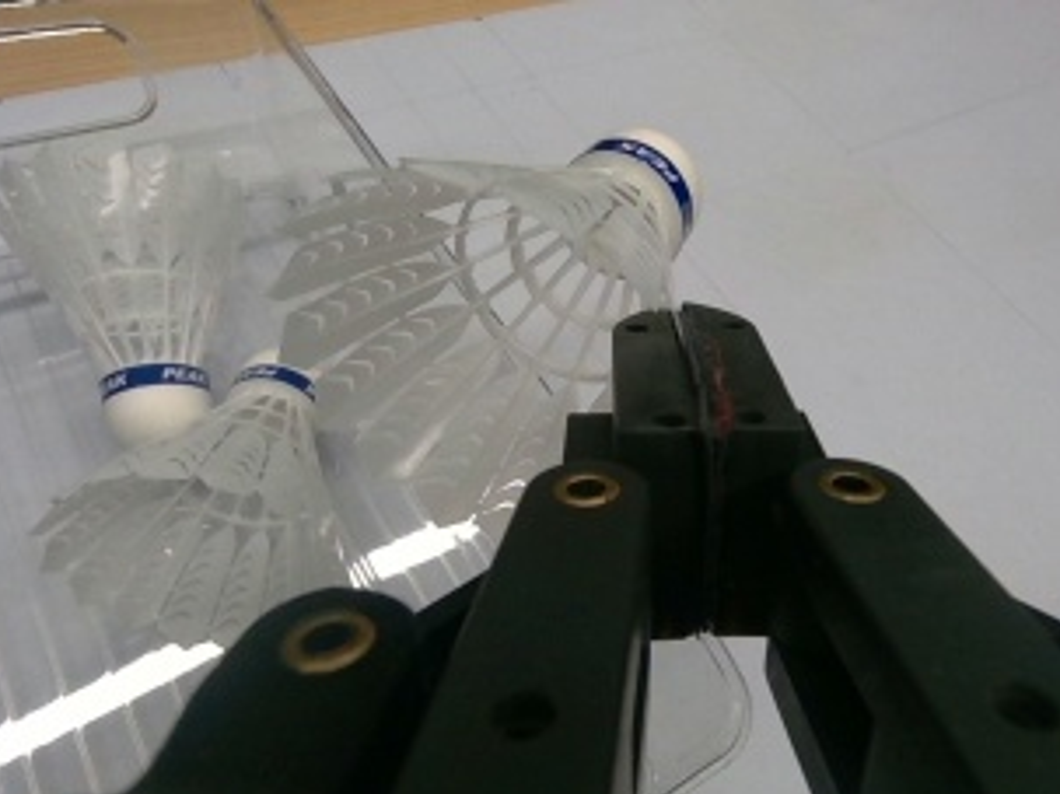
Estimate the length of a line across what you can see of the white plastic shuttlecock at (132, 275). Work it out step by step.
True span ≈ 5.4 cm
Opposite edges: (66, 313), (242, 213)
Span in pixels = √((242 − 66)² + (313 − 213)²) = 202 px
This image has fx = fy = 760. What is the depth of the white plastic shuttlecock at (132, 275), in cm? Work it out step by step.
Distance from the camera = focal length × true span ÷ span in pixels = 760 × 5.4 ÷ 202 = 20.3 cm
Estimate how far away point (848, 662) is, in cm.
6.6
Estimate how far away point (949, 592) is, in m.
0.064
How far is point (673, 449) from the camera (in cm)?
8.8
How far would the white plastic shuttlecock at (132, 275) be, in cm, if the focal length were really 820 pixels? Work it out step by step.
Distance from the camera = focal length × true span ÷ span in pixels = 820 × 5.4 ÷ 202 = 21.9 cm
